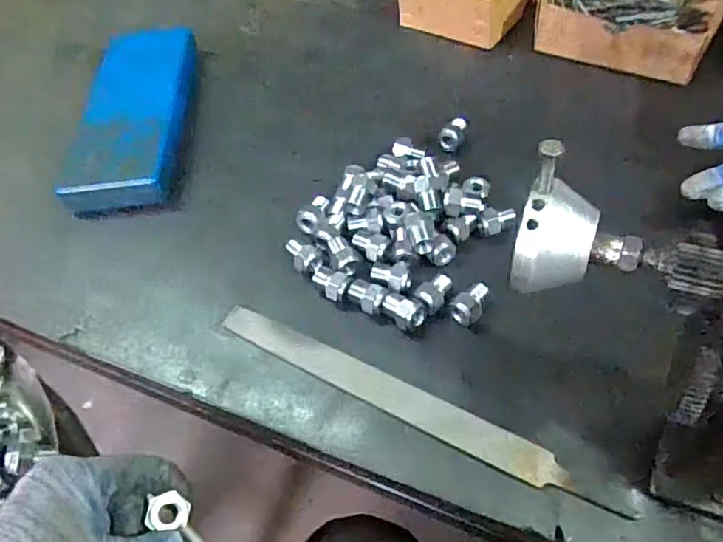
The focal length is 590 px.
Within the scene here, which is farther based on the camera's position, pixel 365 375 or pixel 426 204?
pixel 426 204

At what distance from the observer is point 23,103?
2.019ft

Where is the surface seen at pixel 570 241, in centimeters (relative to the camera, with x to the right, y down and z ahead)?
(8.9, -1.2, 24.6)

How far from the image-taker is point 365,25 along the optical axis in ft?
2.250

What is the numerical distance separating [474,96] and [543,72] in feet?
0.263

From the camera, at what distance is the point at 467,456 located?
1.217 feet

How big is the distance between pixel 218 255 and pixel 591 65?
410 mm

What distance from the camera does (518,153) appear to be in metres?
0.539

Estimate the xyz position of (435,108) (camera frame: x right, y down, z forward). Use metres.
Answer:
(0.074, -0.162, 0.585)

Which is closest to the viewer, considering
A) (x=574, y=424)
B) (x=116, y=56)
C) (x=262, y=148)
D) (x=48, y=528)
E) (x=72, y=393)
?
(x=48, y=528)

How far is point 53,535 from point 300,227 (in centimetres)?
27.3

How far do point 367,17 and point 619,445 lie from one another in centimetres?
55.0

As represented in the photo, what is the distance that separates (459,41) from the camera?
629 mm

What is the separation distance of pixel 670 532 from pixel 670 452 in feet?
0.148

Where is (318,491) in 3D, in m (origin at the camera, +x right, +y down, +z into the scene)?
(-0.066, 0.343, 0.926)

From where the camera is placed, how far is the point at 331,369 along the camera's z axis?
1.365 ft

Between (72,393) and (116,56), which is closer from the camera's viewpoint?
(116,56)

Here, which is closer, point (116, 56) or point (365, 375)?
point (365, 375)

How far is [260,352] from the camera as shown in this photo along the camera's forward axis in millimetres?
434

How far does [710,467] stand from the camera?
32.8 cm

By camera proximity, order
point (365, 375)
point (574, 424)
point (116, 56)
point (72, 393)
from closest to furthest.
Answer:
point (574, 424), point (365, 375), point (116, 56), point (72, 393)

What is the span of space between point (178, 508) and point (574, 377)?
25.6cm

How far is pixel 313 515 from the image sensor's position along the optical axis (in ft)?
3.016
